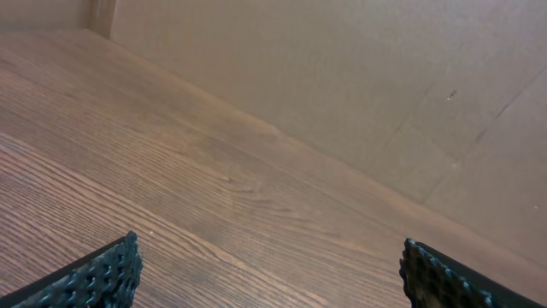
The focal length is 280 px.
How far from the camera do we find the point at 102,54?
21.91 inches

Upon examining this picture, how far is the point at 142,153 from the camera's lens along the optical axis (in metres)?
0.371

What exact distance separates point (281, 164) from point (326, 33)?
0.272m

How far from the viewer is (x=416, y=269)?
0.289 feet

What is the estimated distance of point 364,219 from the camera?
0.473 meters

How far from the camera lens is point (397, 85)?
55.2 cm

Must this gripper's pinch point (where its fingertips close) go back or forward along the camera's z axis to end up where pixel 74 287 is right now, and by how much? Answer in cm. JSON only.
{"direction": "back", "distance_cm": 2.9}

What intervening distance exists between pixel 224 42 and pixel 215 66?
0.054 metres

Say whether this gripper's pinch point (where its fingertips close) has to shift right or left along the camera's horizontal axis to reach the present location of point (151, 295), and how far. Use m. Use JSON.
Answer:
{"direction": "left", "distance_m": 0.103}

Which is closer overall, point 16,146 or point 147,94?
point 16,146

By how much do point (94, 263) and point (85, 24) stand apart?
29.77 inches

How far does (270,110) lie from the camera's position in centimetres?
62.3

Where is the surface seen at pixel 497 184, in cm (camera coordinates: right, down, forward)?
(47.4, 6.4, 58.6)

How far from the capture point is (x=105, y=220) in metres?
0.271

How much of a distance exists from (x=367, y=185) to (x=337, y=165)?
0.250 ft

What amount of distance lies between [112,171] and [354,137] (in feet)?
1.530

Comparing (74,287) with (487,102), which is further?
(487,102)

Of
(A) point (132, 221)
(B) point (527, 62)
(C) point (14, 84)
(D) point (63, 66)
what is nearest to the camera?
(A) point (132, 221)

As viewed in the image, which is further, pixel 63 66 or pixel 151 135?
pixel 63 66

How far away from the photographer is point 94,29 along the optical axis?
0.636 metres

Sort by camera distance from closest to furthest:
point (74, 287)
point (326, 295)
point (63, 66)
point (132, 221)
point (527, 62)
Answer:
point (74, 287) < point (132, 221) < point (326, 295) < point (63, 66) < point (527, 62)

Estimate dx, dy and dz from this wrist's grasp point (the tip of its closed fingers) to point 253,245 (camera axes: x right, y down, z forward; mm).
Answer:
(-24, 72, 229)

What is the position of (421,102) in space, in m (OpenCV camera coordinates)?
(0.296, -0.105, 0.555)

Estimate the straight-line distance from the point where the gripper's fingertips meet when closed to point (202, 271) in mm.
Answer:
205

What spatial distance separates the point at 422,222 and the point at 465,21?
38.1 cm

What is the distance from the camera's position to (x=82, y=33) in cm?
60.0

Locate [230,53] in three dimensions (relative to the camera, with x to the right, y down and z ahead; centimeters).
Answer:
(-9.4, -21.6, 59.2)
